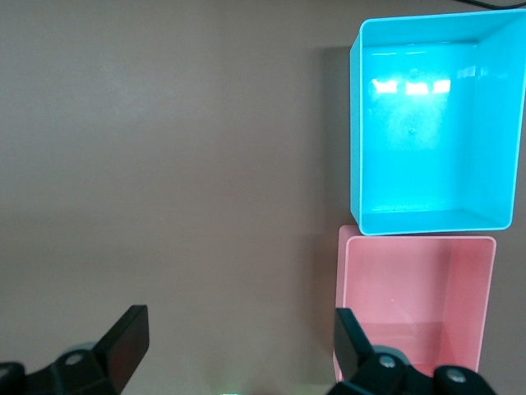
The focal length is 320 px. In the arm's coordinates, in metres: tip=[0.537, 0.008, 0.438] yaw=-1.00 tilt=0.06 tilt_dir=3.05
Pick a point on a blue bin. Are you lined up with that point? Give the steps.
Blue bin: pixel (355, 123)
Where the gripper would land: (265, 193)
Offset right in the image ≈ 0.152 m
Offset up in the image ≈ 0.121 m
Image right, in the arm's axes = (cos(yaw), sin(yaw)) = (cos(-1.00), sin(-1.00)) = (0.540, -0.841)
Image up, in the arm's axes = (-sin(yaw), cos(yaw)) = (0.841, 0.540)
Move = offset right × image right + offset up × image up = 0.152 × (0.540, -0.841) + 0.121 × (0.841, 0.540) = (0.184, -0.062) m
Target = tip + move = (0.537, 0.008) + (0.184, -0.062) = (0.721, -0.054) m
Distance to move = √(0.184² + (-0.062)²) = 0.194 m
Lined up (within 0.02 m)? 0.194 ≥ 0.02, so no
